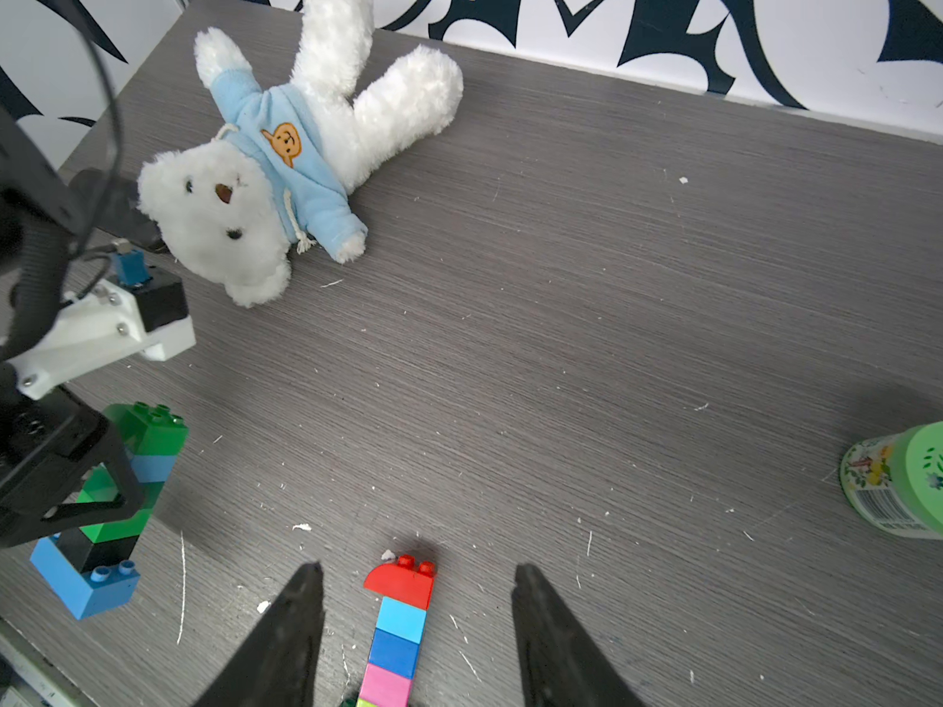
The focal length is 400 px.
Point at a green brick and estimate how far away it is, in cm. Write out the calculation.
Pixel: (152, 430)
Edges: (146, 404), (146, 455)
Size in the image = 455 - 404 = 51 px
Real size ≈ 3.2 cm
Depth = focal length · real size / size in the image = 400 · 3.2 / 51 = 25.1 cm
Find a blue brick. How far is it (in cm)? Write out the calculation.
Pixel: (400, 617)
Edges: (379, 612), (423, 627)
Size in the image = √((423 - 379)² + (627 - 612)²) = 46 px
Real size ≈ 3.1 cm
Depth = focal length · real size / size in the image = 400 · 3.1 / 46 = 27.0 cm
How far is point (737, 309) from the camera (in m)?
0.337
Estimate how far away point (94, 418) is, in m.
0.207
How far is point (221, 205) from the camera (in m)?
0.328
